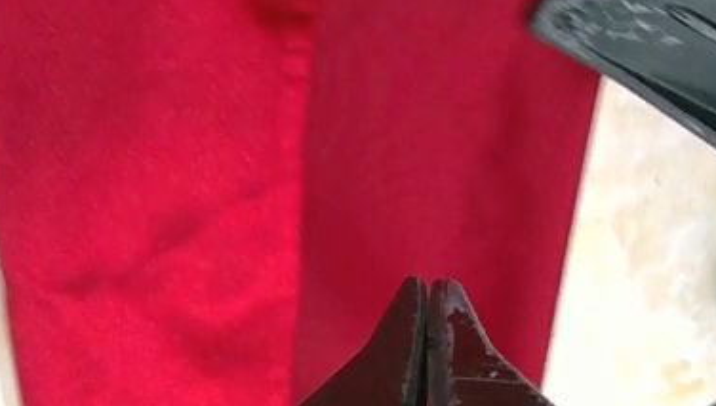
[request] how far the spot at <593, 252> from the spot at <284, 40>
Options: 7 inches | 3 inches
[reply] 7 inches
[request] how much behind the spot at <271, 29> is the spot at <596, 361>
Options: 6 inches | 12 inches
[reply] 6 inches
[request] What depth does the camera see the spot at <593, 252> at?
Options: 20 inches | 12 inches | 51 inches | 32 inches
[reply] 12 inches
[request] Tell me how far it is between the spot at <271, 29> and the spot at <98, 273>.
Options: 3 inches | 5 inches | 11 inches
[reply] 3 inches
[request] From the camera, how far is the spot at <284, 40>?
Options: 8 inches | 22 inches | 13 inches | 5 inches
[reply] 8 inches
